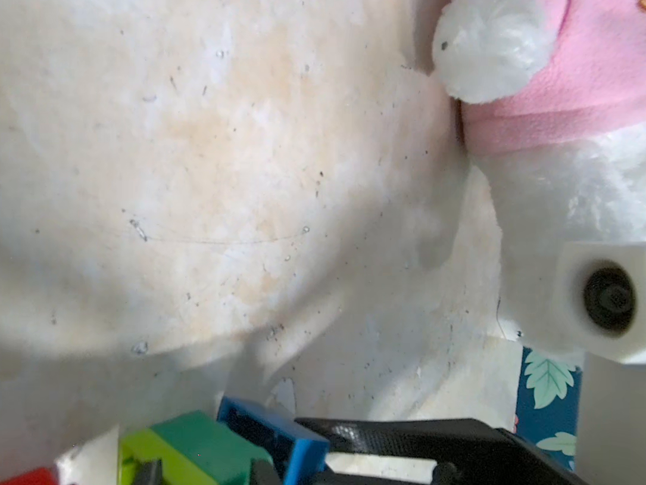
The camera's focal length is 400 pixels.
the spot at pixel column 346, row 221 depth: 0.186 m
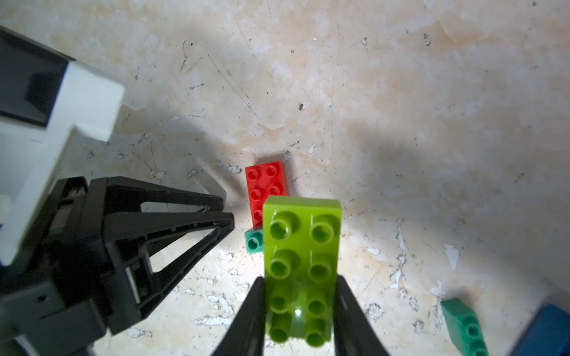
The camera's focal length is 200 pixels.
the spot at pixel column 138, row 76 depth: 0.210 m
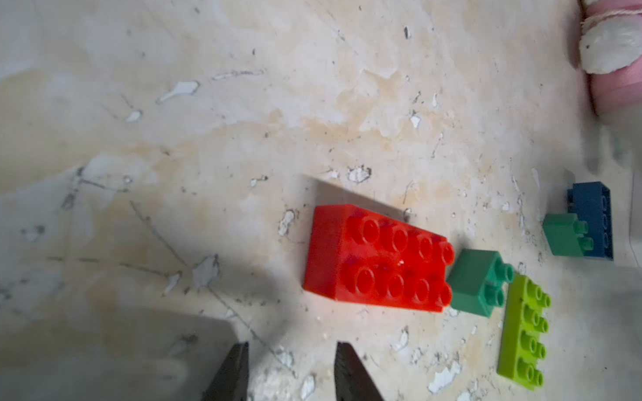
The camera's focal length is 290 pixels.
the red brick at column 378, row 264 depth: 0.113 m
